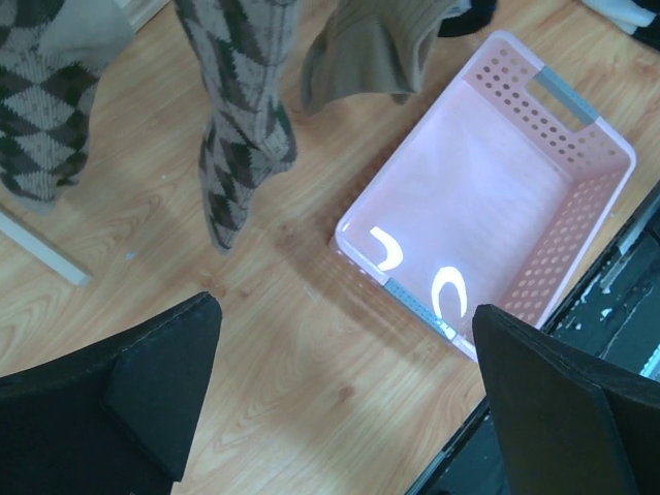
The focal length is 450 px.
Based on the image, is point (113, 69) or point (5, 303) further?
point (113, 69)

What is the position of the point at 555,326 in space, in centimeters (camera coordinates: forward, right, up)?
(51.2, 26.5, -9.2)

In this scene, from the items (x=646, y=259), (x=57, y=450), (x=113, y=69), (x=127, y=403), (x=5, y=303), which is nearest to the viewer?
(x=57, y=450)

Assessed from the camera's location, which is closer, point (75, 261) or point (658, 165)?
point (75, 261)

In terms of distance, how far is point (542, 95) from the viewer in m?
0.547

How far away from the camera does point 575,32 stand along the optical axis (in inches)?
22.97

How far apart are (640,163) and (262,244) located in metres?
0.507

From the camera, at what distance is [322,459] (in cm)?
43.1

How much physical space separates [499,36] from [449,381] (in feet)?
1.192

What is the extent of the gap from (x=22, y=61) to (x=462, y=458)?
48.7 cm

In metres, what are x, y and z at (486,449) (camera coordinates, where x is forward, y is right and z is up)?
(0.466, 0.168, -0.215)

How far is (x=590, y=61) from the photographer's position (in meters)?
0.581

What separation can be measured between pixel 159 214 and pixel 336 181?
0.594 ft

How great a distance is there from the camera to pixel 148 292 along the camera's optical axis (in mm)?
423

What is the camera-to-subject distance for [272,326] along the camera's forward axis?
442 mm

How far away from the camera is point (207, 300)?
140 mm

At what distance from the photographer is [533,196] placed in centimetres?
52.7

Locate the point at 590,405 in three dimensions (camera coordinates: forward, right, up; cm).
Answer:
(7.5, 4.5, -2.7)

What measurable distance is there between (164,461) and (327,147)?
0.410 metres

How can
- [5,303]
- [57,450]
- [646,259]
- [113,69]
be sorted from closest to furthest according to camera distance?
[57,450]
[5,303]
[113,69]
[646,259]

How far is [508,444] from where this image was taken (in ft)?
0.369

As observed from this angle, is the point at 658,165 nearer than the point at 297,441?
No

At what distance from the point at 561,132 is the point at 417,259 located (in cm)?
22.5
